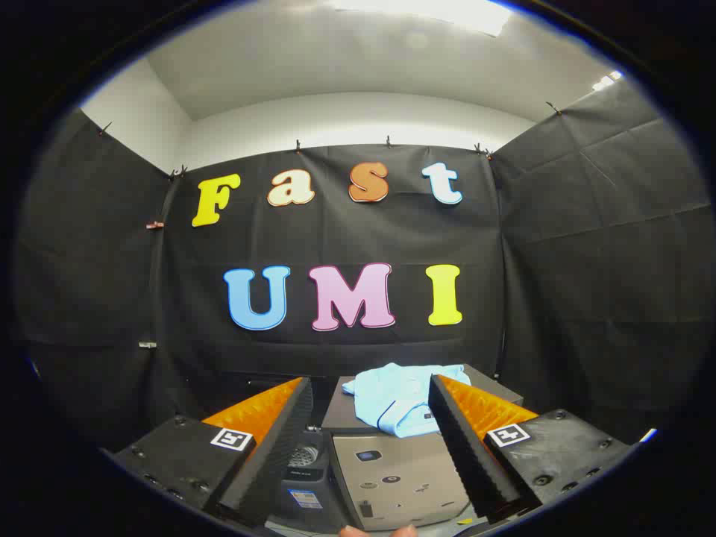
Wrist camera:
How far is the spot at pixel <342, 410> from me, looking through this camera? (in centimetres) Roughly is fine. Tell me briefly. Around 42 centimetres.
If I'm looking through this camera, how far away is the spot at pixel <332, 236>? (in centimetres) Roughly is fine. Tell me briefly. 111 centimetres, roughly.
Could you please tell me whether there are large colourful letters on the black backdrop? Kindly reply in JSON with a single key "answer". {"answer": "yes"}
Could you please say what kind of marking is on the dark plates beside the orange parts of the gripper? Black-and-white square markers
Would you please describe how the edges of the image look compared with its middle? The edges fade into a dark, rounded border, while the middle is clear and well lit.
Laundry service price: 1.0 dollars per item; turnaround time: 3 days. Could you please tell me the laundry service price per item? The laundry service price is 1.0 dollars per item.
